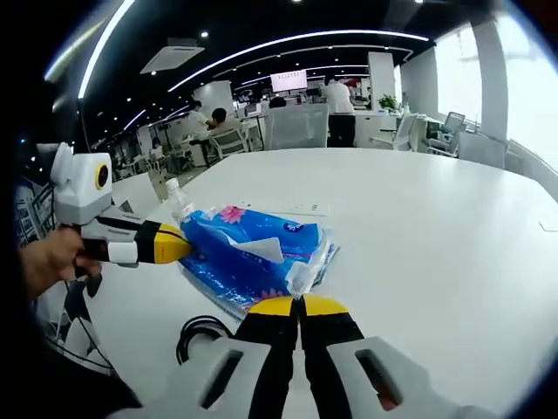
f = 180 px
In this image, is the spot at pixel [303, 106] over 50 cm away from the camera?
Options: No | Yes

Yes

Could you check if the spot at pixel [186, 130] is closer to the camera than 300 cm?
Options: No | Yes

No

farther from camera: the spot at pixel [385, 205] or the spot at pixel [399, 83]?
Options: the spot at pixel [385, 205] | the spot at pixel [399, 83]

the spot at pixel [399, 83]

Report the depth value at the spot at pixel [394, 123].
Options: 257.6 cm | 156.3 cm | 57.5 cm | 94.8 cm

257.6 cm

Report the depth value at the spot at pixel [239, 262].
Options: 3.0 cm | 5.0 cm | 8.2 cm | 13.5 cm

13.5 cm

Camera distance of the spot at pixel [278, 209]?
Options: 32.1 cm | 20.1 cm | 12.6 cm | 51.2 cm

51.2 cm

dist the spot at pixel [385, 205] to the spot at pixel [394, 123]?
Options: 71.5 cm | 301.5 cm | 619.2 cm | 146.8 cm

301.5 cm

